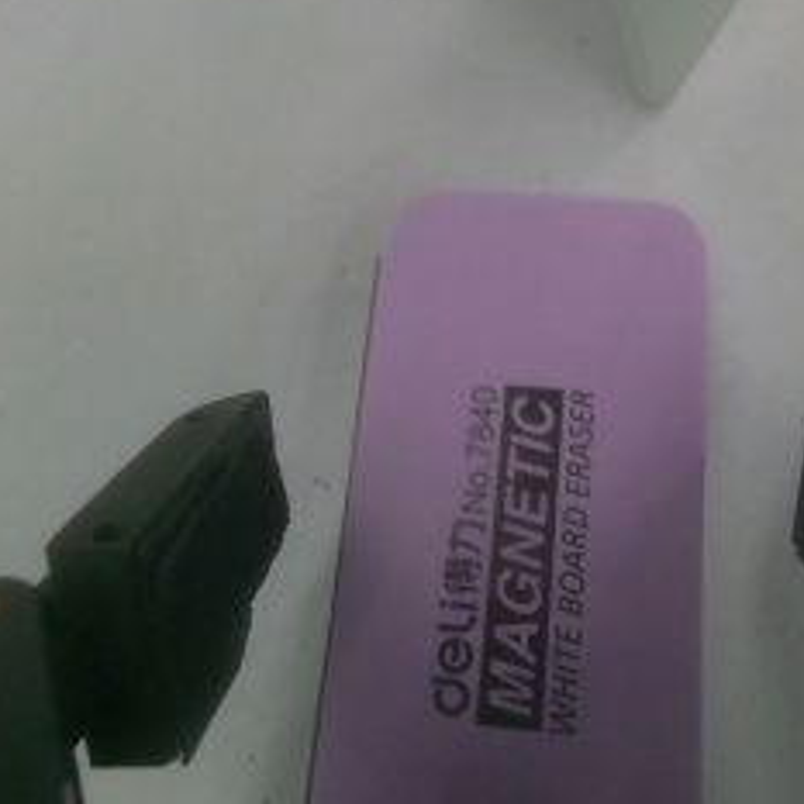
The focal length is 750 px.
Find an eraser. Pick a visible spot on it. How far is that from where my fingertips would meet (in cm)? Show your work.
Where the fingertips would meet: at (530, 440), depth ≈ 11.4 cm
Eraser: at (512, 667), depth ≈ 10.2 cm
Ahead = object depth - fingertip depth = 10.2 - 11.4 = -1.2 cm
Right of the fingertips ≈ -0.3 cm
Down from the fingertips ≈ 3.0 cm
Distance = sqrt(ahead^2 + right^2 + down^2) = sqrt((-1.2)^2 + (-0.3)^2 + 3.0^2) = 3.2 cm
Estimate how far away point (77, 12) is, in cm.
17.3
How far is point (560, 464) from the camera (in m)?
0.111
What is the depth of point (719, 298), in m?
0.146
